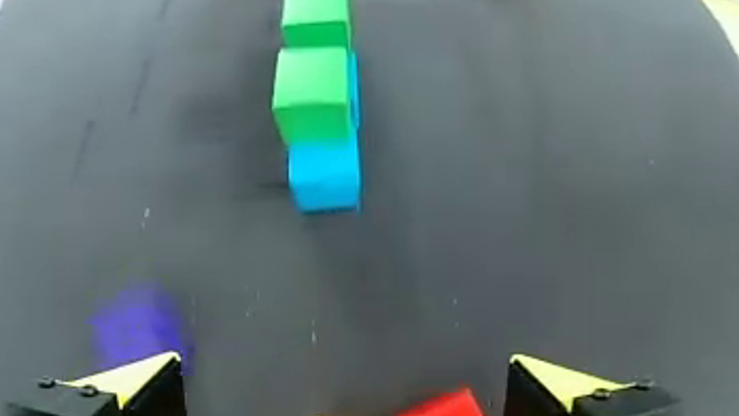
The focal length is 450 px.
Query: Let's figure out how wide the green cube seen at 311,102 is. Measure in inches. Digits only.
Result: 1.2
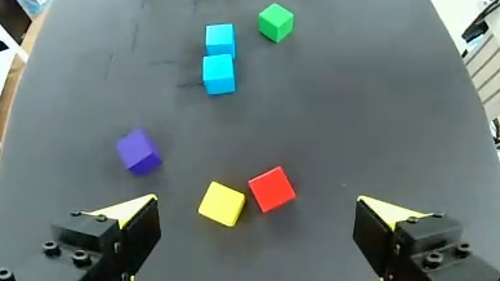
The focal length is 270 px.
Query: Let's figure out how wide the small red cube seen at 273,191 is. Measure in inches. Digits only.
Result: 1.3
